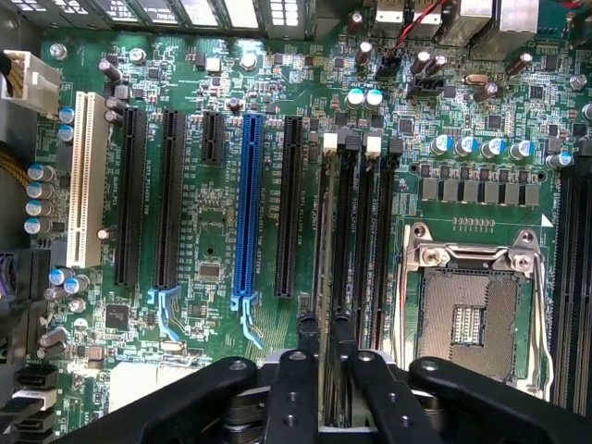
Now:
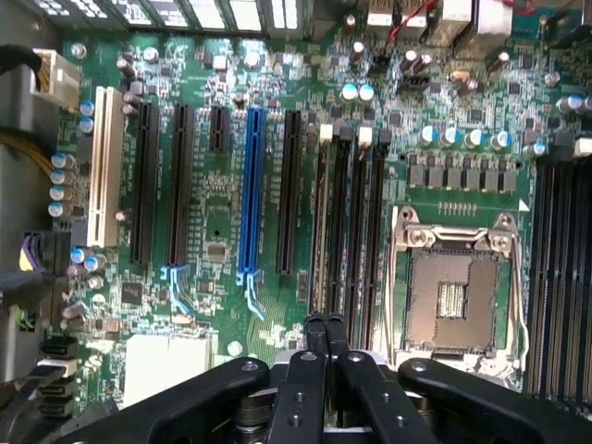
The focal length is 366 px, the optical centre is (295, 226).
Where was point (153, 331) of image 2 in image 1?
[140, 358]
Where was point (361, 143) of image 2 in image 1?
[369, 154]
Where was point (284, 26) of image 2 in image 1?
[283, 23]
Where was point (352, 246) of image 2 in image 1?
[359, 266]
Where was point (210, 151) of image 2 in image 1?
[202, 161]
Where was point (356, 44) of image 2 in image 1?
[363, 44]
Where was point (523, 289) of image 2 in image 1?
[545, 312]
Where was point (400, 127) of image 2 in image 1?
[411, 135]
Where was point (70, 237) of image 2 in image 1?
[50, 255]
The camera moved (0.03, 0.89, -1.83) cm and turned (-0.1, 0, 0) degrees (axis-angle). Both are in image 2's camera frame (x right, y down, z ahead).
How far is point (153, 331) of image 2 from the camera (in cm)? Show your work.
In image 1: (140, 358)
Lens distortion: small
Corrected for the turn = (140, 358) rotated by (0.1, 0, 0) degrees = (140, 357)
Disparity in y = 357 - 331 = 26 px
Pixels from centre = 357 - 226 = 131 px
Depth = (focal length * move down - pixels from centre * move ahead) / disparity = (366 * 0.89 - 131 * (-1.83)) / 26 = (325.74 - (-239.73)) / 26 = 565.47 / 26 = 21.7 cm
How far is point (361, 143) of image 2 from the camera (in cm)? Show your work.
In image 1: (369, 154)
Lens distortion: small
Corrected for the turn = (369, 154) rotated by (0.1, 0, 0) degrees = (369, 153)
Disparity in y = 153 - 143 = 10 px
Pixels from centre = 153 - 226 = -73 px
Depth = (focal length * move down - pixels from centre * move ahead) / disparity = (366 * 0.89 - (-73) * (-1.83)) / 10 = (325.74 - 133.59) / 10 = 192.15 / 10 = 19.2 cm
